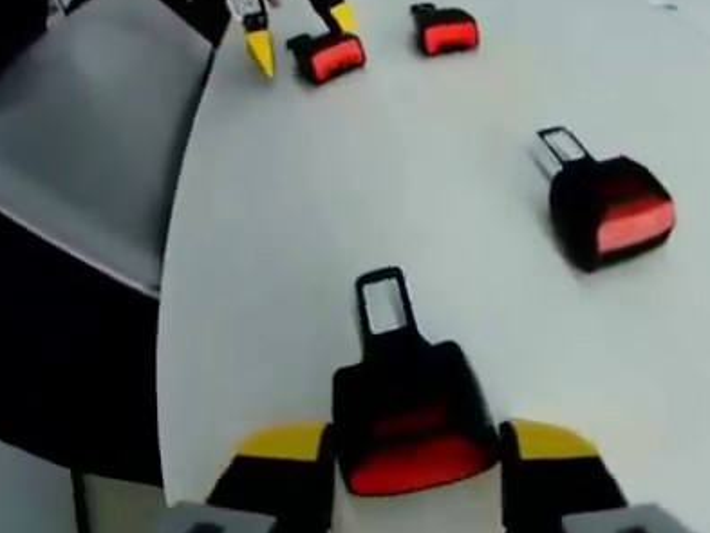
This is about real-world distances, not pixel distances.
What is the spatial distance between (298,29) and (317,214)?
348 mm

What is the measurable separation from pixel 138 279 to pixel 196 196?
0.237 feet

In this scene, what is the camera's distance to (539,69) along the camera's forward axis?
9.46 inches

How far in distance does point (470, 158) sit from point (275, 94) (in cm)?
19.8

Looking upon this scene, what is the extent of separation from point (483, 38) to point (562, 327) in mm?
279

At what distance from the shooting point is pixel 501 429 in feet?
0.35

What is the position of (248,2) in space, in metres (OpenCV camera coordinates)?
(-0.105, -0.237, 0.277)

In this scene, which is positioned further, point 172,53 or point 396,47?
point 172,53

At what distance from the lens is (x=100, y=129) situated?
0.791ft

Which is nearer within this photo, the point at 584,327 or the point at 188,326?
the point at 584,327

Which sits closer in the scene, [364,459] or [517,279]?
[364,459]

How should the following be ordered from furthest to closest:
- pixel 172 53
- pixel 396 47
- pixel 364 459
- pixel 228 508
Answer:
pixel 172 53, pixel 396 47, pixel 364 459, pixel 228 508

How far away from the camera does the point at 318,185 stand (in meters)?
0.22

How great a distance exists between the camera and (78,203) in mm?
196

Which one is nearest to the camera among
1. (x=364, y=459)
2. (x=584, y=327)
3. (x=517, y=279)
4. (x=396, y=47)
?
(x=364, y=459)

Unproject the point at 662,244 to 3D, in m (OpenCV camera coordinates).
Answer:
(0.144, -0.010, 0.137)

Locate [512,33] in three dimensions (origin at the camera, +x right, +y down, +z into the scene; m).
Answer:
(0.141, -0.219, 0.285)

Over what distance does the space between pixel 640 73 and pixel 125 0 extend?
0.56 m

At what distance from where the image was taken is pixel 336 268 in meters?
0.18

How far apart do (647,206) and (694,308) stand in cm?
5.4

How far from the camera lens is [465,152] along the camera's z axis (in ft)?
0.67

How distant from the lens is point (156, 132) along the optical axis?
30.5cm

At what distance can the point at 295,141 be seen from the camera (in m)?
0.25
